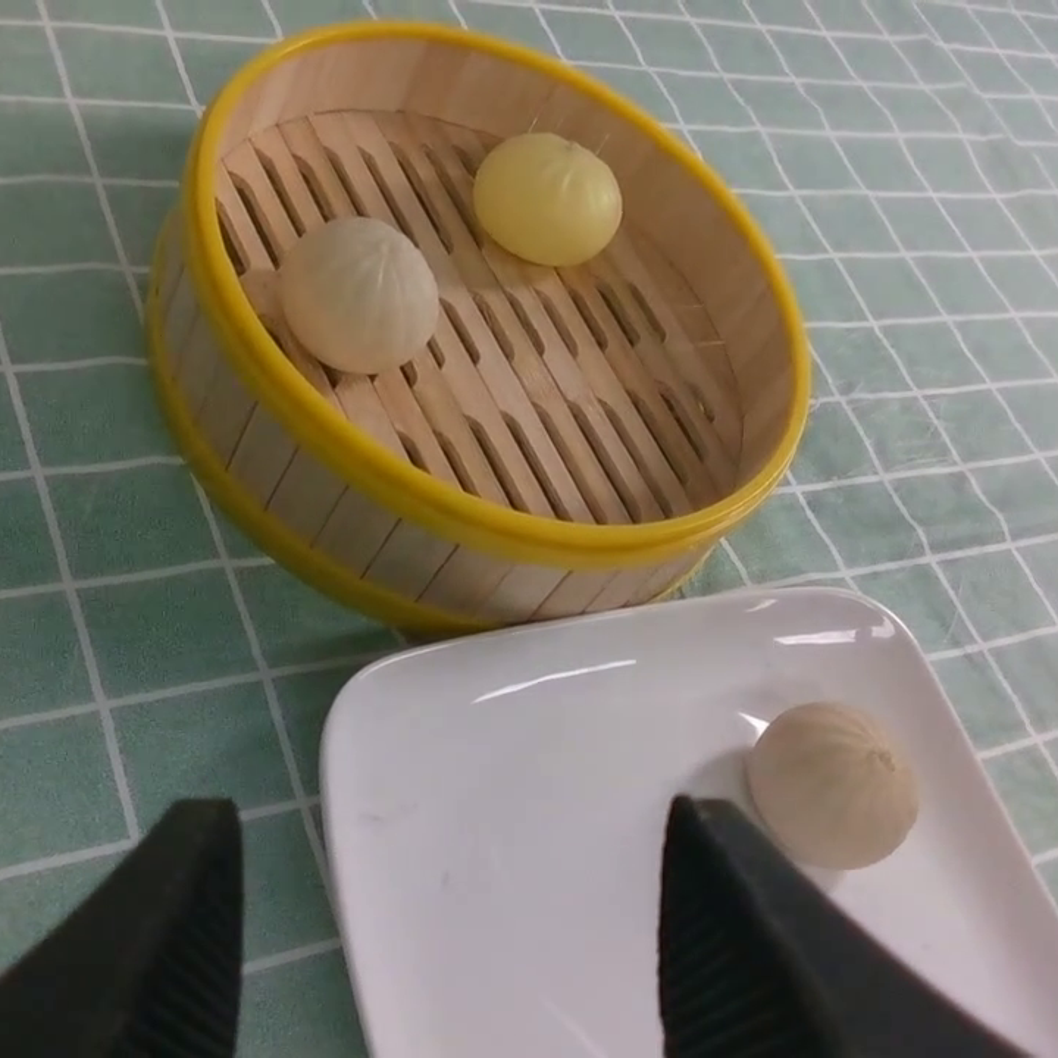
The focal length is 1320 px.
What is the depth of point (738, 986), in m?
0.10
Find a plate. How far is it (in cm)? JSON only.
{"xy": [517, 739], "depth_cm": 41.0}
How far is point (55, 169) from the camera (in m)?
0.48
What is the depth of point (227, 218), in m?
0.46
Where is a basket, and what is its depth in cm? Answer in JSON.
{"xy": [576, 387], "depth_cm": 47.3}
